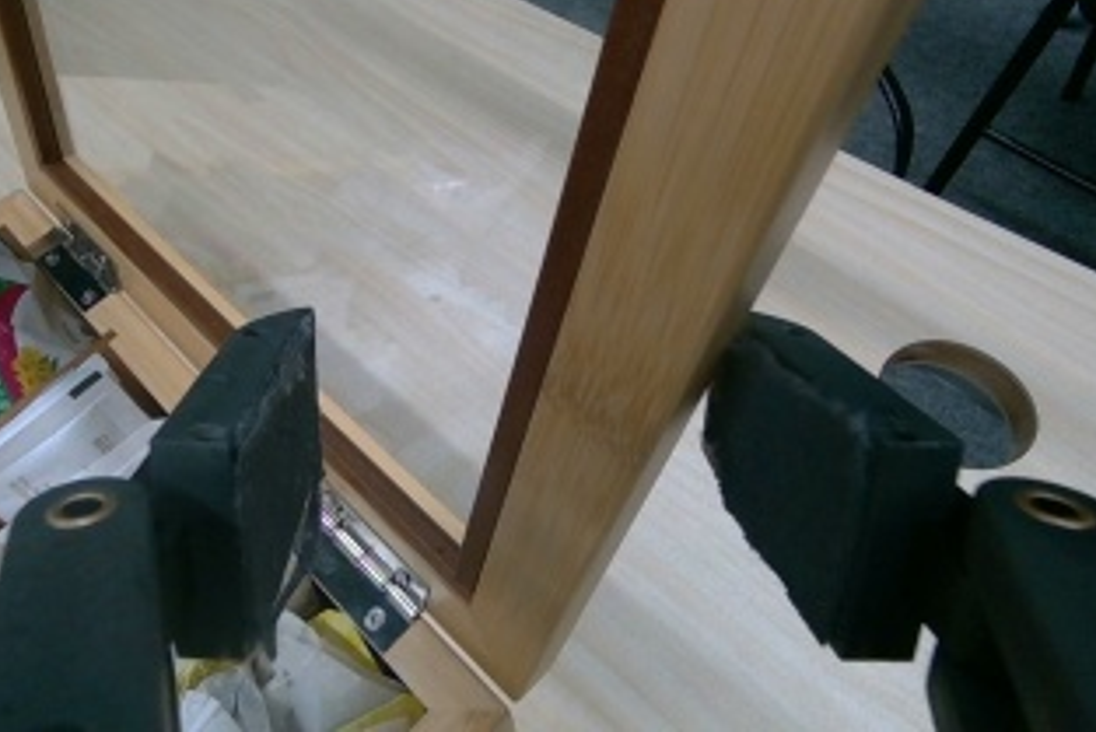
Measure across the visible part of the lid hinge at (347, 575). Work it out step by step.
Physical size ≈ 1.8 cm
Endpoints: (328, 594), (382, 543)
Size in pixels = √((382 − 328)² + (594 − 543)²) = 74 px
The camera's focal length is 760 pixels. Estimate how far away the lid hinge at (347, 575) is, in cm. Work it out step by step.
Depth = focal length × physical size ÷ size in pixels = 760 × 1.8 ÷ 74 = 18.5 cm
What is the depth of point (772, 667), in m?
0.225
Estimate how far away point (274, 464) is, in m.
0.080
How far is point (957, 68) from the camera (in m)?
1.220
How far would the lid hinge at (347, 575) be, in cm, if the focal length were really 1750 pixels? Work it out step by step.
Depth = focal length × physical size ÷ size in pixels = 1750 × 1.8 ÷ 74 = 42.6 cm
